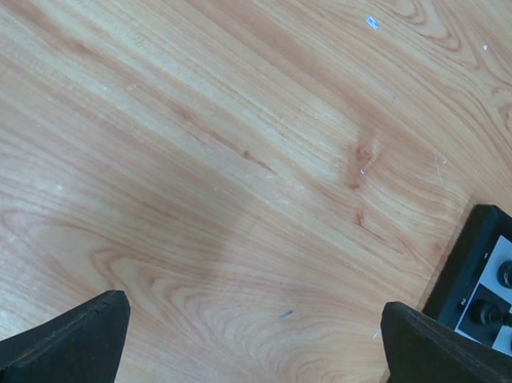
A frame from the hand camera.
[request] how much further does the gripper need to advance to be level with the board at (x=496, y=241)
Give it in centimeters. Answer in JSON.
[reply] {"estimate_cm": 10}
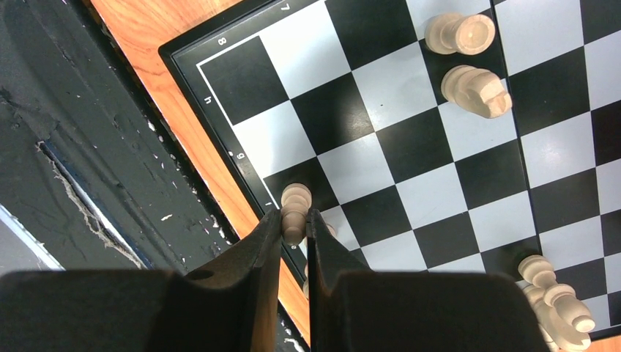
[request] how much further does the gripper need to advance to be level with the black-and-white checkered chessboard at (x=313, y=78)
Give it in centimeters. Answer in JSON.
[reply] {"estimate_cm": 5}
